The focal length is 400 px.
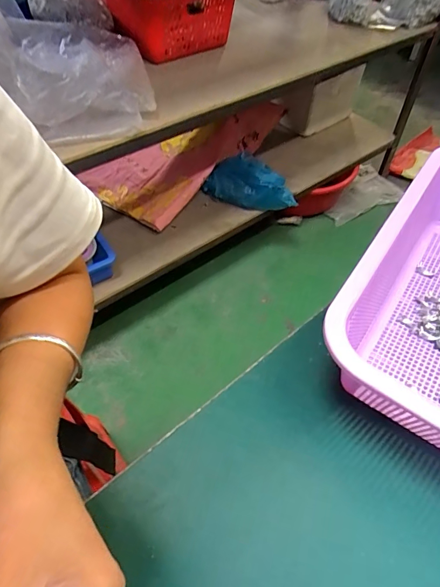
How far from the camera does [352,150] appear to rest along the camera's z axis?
4.231ft

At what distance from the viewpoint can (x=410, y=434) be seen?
29.0cm

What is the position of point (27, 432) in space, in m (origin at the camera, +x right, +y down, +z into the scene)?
(-0.097, 0.070, 0.201)

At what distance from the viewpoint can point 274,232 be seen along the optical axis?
1399 mm

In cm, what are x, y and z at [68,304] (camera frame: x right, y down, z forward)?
(-12.3, 0.9, 32.1)

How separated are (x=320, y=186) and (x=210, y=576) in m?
1.204

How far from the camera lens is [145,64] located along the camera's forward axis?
0.910 metres

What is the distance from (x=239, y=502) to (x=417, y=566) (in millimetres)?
114

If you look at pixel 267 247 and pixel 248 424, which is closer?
pixel 248 424

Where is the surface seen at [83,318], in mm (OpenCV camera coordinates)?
(-113, 20, 329)

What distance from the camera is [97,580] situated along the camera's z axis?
0.172m

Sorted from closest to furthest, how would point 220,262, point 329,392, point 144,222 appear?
point 329,392
point 144,222
point 220,262

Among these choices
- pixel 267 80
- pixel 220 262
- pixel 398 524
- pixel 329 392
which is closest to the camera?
pixel 398 524

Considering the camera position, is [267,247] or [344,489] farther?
[267,247]

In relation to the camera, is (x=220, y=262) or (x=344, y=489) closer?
(x=344, y=489)

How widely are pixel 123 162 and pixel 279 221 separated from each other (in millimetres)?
565

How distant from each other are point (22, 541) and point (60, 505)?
21 millimetres

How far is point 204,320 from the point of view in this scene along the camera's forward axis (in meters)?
1.201

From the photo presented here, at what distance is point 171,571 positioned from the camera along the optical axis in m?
0.235

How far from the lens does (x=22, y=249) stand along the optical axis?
264 mm

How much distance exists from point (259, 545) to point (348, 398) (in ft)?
0.395

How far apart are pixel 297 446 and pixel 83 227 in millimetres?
223

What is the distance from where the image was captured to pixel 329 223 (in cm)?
143.3
